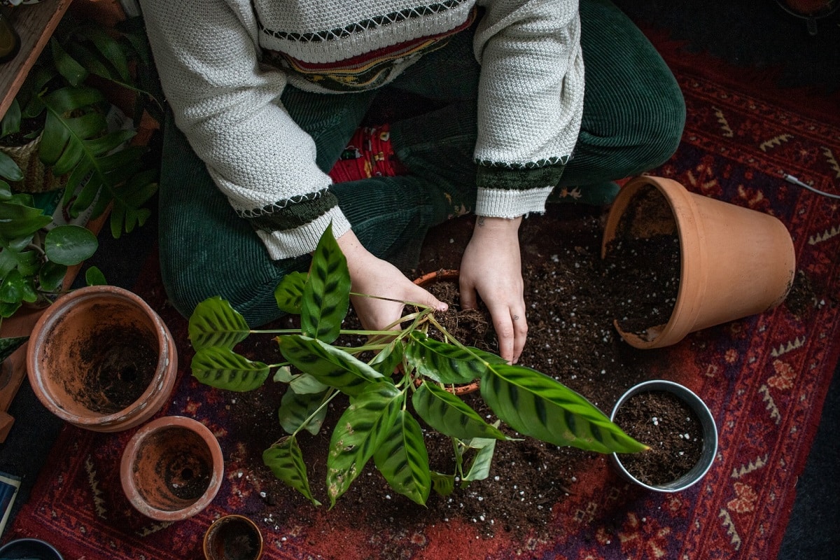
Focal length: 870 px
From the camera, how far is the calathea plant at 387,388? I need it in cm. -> 84.1 cm
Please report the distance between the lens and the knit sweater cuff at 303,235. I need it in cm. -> 101.5 cm
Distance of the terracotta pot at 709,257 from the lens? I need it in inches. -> 43.0 in
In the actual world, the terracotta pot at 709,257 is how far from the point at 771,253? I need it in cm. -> 11.6 cm
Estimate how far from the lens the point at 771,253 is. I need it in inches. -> 45.3 in
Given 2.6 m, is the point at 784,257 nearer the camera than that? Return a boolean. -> true
